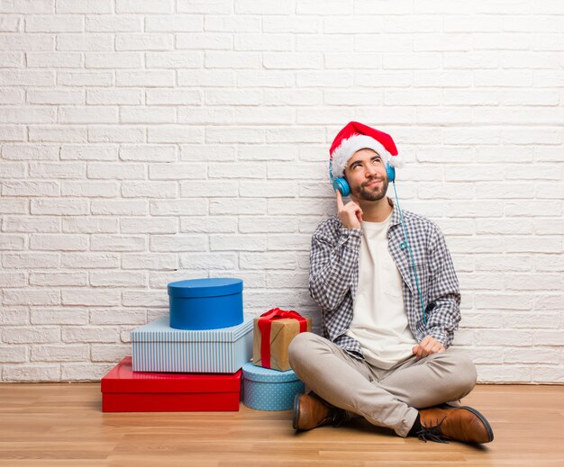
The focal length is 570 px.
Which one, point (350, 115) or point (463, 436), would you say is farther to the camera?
point (350, 115)

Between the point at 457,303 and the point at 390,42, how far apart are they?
3.82 feet

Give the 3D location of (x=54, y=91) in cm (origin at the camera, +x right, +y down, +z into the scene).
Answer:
(-101, -63, 252)

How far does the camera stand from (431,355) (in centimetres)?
200

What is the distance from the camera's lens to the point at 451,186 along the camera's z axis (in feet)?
8.21

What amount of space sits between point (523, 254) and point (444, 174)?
493 millimetres

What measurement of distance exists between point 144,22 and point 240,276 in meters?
1.20

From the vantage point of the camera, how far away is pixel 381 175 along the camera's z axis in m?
2.25

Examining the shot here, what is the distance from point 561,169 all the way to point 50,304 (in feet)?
7.69

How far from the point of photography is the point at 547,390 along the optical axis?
7.97ft

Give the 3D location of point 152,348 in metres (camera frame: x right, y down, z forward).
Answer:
(-0.50, 0.45, 2.21)

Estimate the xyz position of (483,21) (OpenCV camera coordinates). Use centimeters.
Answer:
(88, -93, 247)

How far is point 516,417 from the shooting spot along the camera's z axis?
2059 millimetres

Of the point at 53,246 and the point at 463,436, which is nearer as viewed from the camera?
the point at 463,436

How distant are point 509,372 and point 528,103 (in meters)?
1.19

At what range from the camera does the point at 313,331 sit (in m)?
2.54

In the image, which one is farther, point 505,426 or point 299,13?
point 299,13

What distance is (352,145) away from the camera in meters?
2.27

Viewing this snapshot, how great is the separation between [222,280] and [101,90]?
1.01 metres

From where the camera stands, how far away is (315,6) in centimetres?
248

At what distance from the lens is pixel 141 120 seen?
252cm
